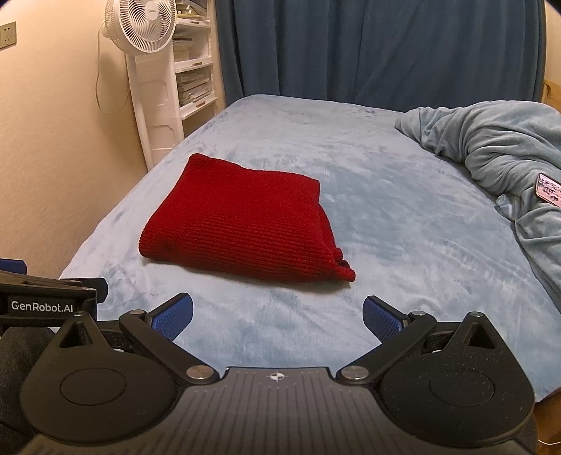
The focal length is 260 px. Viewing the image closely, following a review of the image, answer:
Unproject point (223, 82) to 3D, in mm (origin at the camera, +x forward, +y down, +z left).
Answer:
(1340, -897, 321)

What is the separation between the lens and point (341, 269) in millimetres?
352

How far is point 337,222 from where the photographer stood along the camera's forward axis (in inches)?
19.86

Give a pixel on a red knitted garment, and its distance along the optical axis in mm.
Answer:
(242, 228), 365 mm

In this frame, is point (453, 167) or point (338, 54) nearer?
point (453, 167)

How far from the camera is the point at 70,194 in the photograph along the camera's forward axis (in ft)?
2.490

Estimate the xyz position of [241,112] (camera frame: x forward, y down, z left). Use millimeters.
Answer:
(1098, -556, 166)

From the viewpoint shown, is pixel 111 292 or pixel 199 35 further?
pixel 199 35

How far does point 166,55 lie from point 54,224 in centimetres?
80.1

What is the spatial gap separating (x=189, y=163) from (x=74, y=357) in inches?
19.89

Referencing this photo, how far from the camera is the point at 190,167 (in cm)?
49.5

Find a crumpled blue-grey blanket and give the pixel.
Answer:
(498,150)

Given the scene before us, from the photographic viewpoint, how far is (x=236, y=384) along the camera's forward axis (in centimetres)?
5.5

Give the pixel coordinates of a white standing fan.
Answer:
(143, 26)

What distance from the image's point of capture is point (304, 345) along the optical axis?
1.015 feet

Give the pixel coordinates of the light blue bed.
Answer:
(403, 217)

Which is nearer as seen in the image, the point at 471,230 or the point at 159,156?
the point at 471,230

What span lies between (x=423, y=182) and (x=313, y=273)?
1.663ft

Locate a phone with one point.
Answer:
(550, 188)

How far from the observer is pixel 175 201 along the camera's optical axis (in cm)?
41.9

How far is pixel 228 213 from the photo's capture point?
0.383 metres

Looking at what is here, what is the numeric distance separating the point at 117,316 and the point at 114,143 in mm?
979
